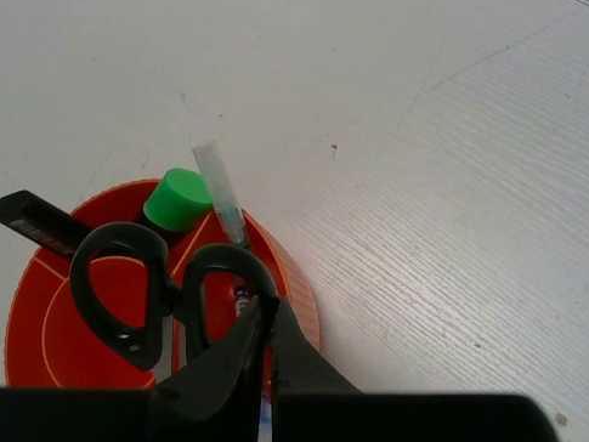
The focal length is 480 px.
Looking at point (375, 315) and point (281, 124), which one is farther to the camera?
point (281, 124)

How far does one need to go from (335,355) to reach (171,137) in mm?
196

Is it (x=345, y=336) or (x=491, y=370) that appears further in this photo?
(x=345, y=336)

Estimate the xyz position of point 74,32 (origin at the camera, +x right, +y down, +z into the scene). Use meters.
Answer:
(-0.185, -0.158, 0.408)

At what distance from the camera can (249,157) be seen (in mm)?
334

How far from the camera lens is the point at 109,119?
0.37m

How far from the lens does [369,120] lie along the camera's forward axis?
32.0 cm

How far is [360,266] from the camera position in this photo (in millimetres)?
294

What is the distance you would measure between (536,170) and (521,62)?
7.3 cm

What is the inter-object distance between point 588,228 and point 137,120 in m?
0.31

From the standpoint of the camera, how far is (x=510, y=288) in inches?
10.61

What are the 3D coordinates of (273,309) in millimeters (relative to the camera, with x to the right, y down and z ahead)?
(-6, 25, 134)

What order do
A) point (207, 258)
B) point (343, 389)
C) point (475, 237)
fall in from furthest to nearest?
point (475, 237), point (207, 258), point (343, 389)

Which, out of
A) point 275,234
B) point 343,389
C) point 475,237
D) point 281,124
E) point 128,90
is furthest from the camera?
point 128,90

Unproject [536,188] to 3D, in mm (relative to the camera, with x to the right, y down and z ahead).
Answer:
(142, -19, 282)

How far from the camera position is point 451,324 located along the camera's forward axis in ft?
0.89

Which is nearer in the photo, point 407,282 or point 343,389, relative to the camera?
point 343,389

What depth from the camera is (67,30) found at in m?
0.41

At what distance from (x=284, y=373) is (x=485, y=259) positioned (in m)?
0.22

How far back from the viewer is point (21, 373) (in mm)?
230

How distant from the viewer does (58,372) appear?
235 mm

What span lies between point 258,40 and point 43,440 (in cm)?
36.1

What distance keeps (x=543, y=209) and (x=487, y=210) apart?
3.1 cm
